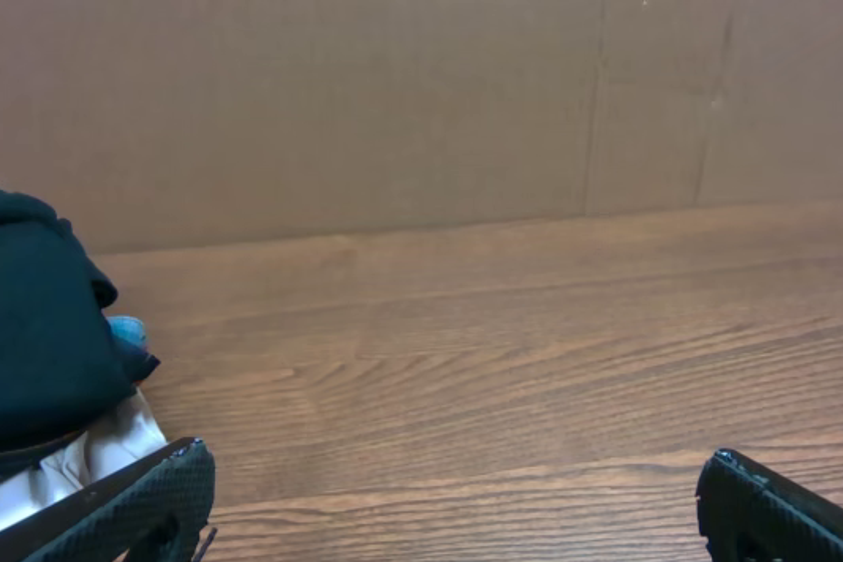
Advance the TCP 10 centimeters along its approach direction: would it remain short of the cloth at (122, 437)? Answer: Yes
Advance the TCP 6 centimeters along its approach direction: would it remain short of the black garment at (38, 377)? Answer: Yes
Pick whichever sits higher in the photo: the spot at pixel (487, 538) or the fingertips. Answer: The fingertips are higher in the photo.
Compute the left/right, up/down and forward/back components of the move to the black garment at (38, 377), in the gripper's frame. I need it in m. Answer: The hand-frame displacement from the fingertips to the black garment at (38, 377) is 0.188 meters to the left, 0.064 meters down and 0.115 meters forward.
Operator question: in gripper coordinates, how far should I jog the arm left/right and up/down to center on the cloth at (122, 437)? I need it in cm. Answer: In the gripper's frame, pointing the fingers straight at the cloth at (122, 437) calls for a shift of 19.2 centimeters to the left and 13.2 centimeters down.
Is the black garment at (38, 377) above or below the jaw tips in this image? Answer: In the image, the black garment at (38, 377) is above the jaw tips.
